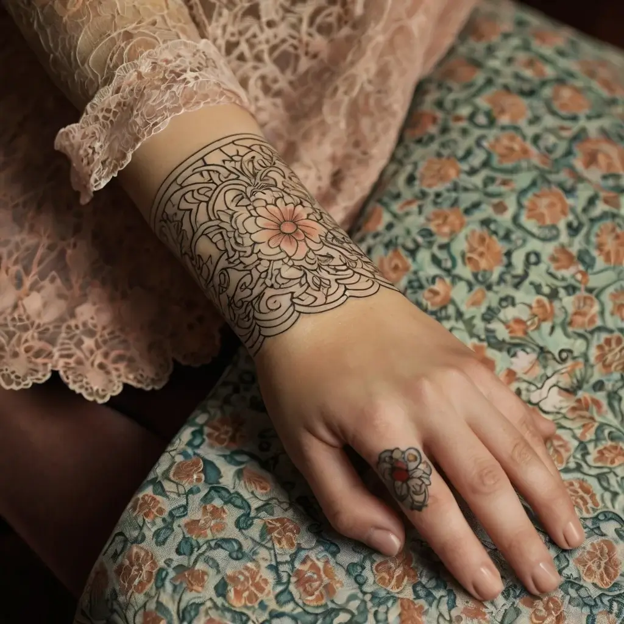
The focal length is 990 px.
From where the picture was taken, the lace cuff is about 425 mm away.
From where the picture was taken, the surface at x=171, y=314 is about 487 mm away.
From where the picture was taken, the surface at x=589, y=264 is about 485 mm away.
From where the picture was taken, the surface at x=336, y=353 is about 403 mm away.
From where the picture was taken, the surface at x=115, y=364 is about 474 mm away.
